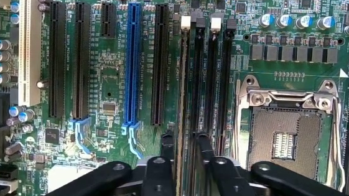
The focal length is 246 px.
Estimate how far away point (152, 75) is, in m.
0.186
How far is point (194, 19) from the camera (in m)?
0.179
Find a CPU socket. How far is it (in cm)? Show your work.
Location: (287, 138)
Endpoints: (250, 135), (317, 145)
Size in the image = √((317 - 250)² + (145 - 135)²) = 68 px
True size ≈ 5.0 cm
Distance from the camera = focal length · true size / size in the image = 246 · 5.0 / 68 = 18.1 cm
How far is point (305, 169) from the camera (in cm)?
18.1
